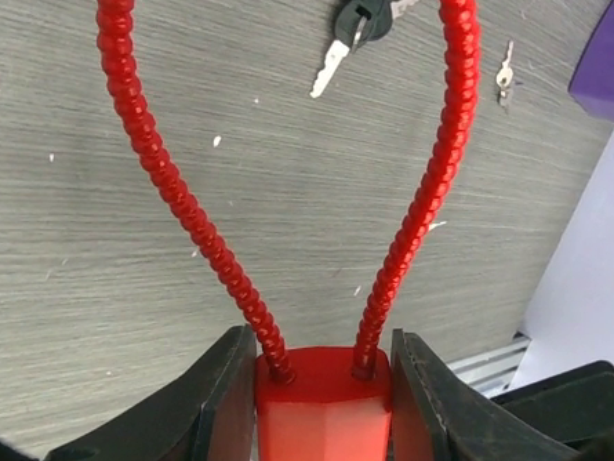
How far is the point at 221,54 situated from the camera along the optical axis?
0.284 metres

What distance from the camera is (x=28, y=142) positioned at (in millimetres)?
242

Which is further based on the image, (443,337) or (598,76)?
(443,337)

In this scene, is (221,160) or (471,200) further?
(471,200)

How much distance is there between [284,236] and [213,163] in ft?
0.255

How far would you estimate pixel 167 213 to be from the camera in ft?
0.986

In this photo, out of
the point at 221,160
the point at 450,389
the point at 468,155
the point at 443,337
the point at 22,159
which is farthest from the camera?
the point at 443,337

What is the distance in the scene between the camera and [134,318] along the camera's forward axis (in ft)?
1.032

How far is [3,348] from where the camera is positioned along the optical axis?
271 millimetres

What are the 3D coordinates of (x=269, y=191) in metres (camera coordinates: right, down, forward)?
(-0.021, -0.022, 0.342)

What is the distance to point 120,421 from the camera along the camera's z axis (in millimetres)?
86

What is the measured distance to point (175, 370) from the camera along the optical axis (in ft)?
1.151

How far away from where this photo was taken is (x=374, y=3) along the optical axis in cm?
32.1

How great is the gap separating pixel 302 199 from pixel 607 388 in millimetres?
206

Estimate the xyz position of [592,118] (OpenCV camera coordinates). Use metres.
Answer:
(0.292, -0.114, 0.603)

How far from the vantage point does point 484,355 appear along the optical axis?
684 millimetres

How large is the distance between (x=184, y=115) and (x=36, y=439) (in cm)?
18.2

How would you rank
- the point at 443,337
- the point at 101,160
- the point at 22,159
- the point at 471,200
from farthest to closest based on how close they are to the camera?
the point at 443,337
the point at 471,200
the point at 101,160
the point at 22,159

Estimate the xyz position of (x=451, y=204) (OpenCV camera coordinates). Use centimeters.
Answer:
(11.9, -2.0, 48.5)

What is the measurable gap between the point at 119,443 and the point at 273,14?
25.6 centimetres

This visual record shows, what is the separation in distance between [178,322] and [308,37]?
0.169 m

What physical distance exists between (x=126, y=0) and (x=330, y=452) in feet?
0.343
